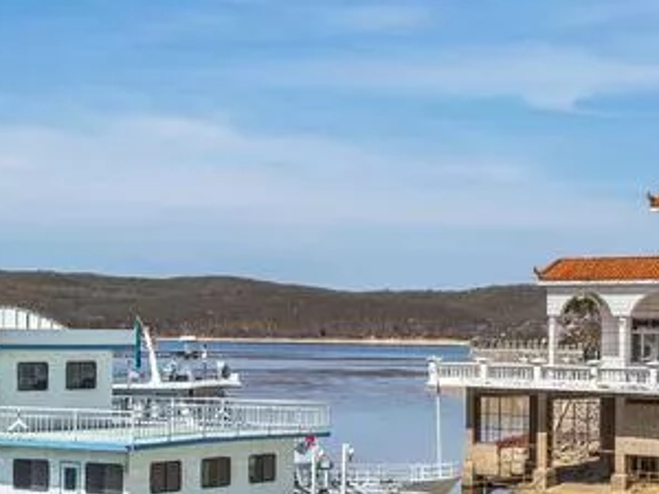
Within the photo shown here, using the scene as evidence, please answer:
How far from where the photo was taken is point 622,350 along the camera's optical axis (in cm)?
4689

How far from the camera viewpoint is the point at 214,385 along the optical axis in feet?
188

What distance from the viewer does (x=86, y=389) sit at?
39.0m

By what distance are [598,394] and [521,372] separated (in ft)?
10.4

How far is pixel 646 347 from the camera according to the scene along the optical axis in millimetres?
47899

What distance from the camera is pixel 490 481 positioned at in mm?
50681

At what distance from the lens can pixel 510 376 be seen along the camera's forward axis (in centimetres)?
4762

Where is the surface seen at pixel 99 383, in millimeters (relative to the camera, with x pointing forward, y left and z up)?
(39307, 5901, -3519)

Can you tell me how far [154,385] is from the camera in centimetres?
5442

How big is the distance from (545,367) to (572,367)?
93cm

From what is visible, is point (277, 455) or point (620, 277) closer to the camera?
point (277, 455)

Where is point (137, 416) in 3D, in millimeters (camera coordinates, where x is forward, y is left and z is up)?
(36929, 4651, -4112)

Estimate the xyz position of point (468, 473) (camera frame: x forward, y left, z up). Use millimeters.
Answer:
(50796, -4723, -7665)

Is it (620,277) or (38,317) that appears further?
(620,277)

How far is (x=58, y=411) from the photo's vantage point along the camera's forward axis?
121 ft

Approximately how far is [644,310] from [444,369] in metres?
6.81

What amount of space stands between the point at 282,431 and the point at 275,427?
457 millimetres

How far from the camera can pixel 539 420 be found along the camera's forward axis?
49885 millimetres

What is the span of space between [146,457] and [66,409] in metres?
4.72

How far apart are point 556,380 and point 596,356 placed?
18.6m
